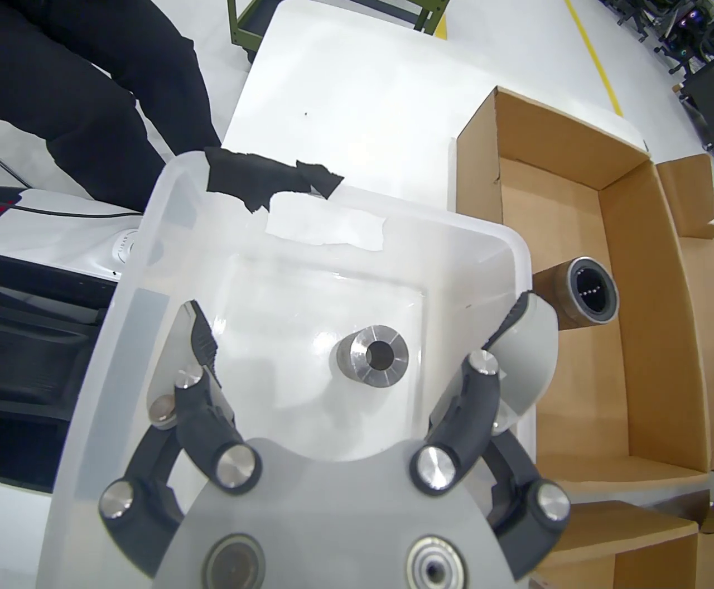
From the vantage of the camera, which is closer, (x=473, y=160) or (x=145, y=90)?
(x=473, y=160)

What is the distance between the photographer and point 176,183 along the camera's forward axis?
12.6cm

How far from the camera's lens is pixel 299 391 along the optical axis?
19.9 cm

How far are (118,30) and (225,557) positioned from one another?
62.8 centimetres

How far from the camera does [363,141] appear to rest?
275 mm

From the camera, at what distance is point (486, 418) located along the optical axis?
0.072 m

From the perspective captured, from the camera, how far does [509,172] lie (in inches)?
11.59

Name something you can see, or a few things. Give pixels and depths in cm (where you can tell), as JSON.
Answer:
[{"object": "clear bin", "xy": [435, 215]}, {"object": "silver bushing", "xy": [374, 362], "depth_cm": 16.6}]

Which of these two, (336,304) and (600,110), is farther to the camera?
(600,110)

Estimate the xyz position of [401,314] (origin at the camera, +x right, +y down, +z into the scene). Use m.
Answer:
(0.045, 0.026, 0.229)

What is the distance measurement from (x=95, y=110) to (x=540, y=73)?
2.136 m

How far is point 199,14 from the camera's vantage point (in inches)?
41.69

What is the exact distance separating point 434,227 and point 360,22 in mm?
359

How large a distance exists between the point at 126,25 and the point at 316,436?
2.028ft

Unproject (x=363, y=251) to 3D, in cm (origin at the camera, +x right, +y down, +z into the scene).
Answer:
(1.0, -2.4, 19.2)

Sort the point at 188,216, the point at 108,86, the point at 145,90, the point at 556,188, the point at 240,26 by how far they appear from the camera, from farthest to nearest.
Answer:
the point at 240,26 → the point at 145,90 → the point at 108,86 → the point at 556,188 → the point at 188,216

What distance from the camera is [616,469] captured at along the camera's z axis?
0.664 feet

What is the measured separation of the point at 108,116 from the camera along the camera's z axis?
35.4 cm
